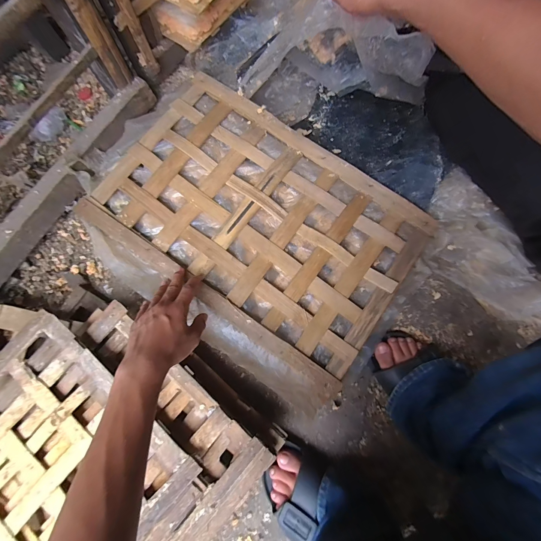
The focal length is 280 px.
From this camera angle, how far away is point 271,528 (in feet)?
1.544

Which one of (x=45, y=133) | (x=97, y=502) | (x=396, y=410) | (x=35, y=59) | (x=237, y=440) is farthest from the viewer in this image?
(x=35, y=59)

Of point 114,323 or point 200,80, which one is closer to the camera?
point 114,323

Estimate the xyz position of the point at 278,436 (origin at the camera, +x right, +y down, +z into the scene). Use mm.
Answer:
(12, 268, 454)

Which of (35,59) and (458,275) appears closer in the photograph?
(458,275)

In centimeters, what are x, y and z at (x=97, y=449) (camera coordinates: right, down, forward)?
(-15.3, 15.8, 25.0)

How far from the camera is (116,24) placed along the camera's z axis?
0.487 m

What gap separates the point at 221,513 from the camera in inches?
16.47

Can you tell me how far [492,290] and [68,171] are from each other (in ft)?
2.613

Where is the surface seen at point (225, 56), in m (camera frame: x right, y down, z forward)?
(-0.094, -0.449, 0.590)

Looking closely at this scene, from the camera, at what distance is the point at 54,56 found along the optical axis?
0.651m

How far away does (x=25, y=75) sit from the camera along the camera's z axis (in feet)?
2.145

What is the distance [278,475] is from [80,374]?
0.356 m

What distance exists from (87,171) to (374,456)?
74.1 cm

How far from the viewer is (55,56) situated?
2.137ft

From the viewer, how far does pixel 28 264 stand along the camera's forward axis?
1.810 ft

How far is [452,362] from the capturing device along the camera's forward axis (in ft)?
1.542

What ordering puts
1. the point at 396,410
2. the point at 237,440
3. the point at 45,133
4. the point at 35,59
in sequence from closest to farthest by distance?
the point at 237,440, the point at 396,410, the point at 45,133, the point at 35,59

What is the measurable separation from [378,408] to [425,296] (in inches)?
8.87

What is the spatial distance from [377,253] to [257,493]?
18.02 inches

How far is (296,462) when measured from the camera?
46.1cm

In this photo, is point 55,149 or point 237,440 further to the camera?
point 55,149

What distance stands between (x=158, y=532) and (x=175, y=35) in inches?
33.48
